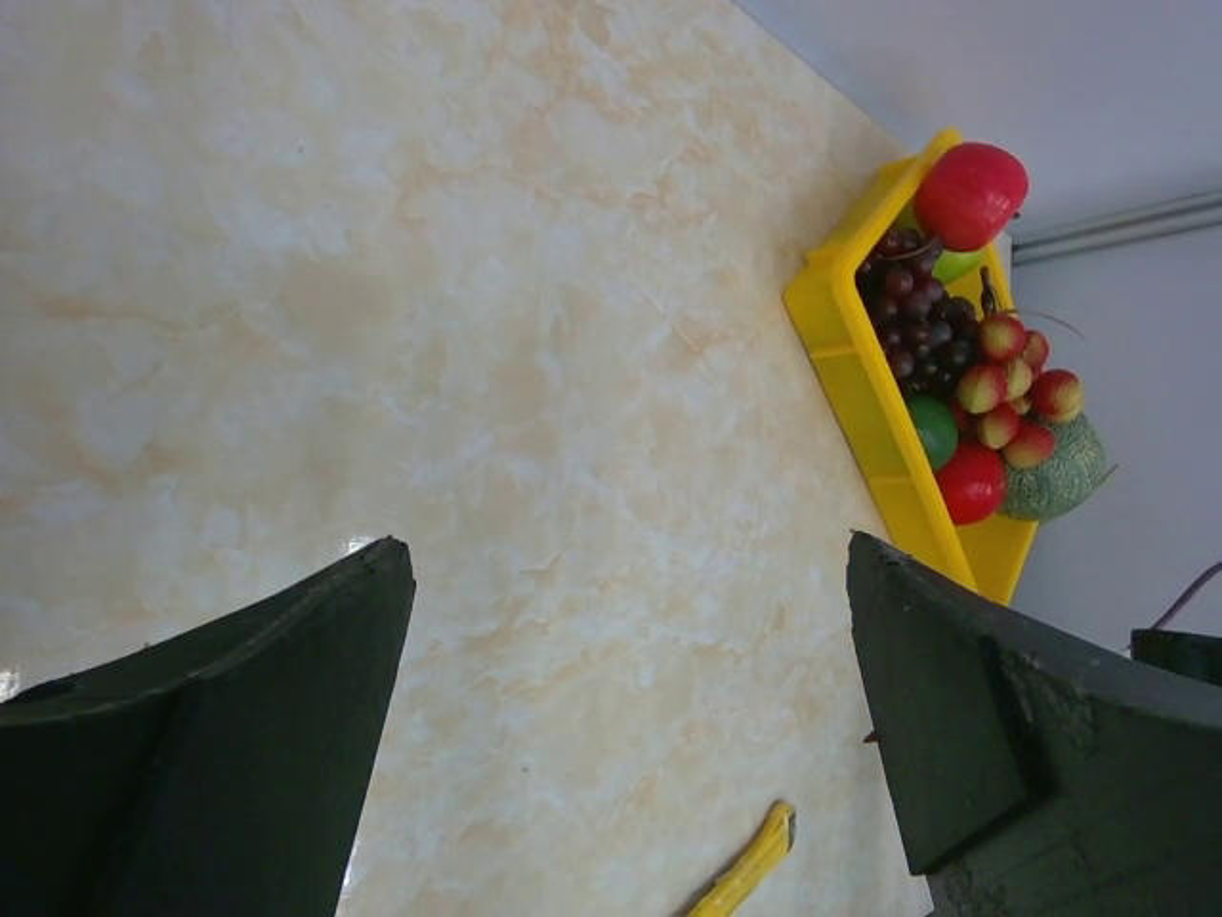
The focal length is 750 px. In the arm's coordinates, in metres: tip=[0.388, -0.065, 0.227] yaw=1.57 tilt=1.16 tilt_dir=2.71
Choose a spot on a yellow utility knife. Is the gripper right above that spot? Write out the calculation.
Yellow utility knife: pixel (770, 845)
Spot straight below the gripper: (275, 549)
Offset right in the picture ≈ 0.331 m
Offset up in the picture ≈ -0.203 m
Picture right, in the arm's axes = (cos(yaw), sin(yaw)) = (cos(1.57), sin(1.57)) = (0.001, 1.000)
Picture up, in the arm's axes = (-sin(yaw), cos(yaw)) = (-1.000, 0.001)
Move = offset right × picture right + offset up × picture up = 0.331 × (0.001, 1.000) + (-0.203) × (-1.000, 0.001) = (0.203, 0.331) m
New position = tip + move = (0.388, -0.065) + (0.203, 0.331) = (0.591, 0.266) m
Length of the move = √(0.203² + 0.331²) = 0.388 m
Lined up (within 0.02 m)? 0.388 ≥ 0.02, so no
